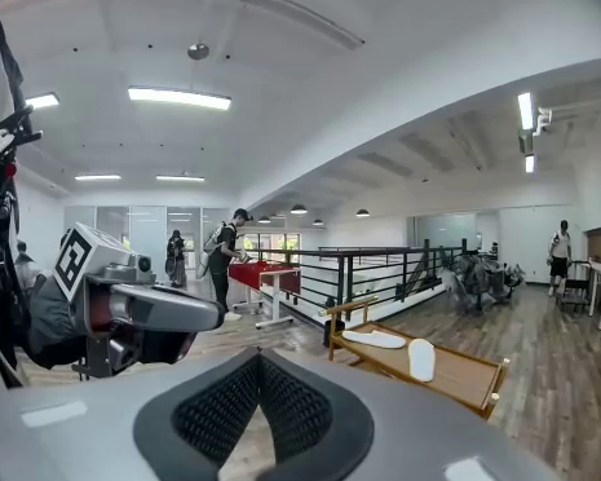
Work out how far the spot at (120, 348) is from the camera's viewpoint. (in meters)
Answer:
0.12
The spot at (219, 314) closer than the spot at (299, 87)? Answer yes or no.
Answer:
Yes.
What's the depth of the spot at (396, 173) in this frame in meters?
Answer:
6.24
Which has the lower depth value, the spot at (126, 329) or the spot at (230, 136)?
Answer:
spot at (126, 329)
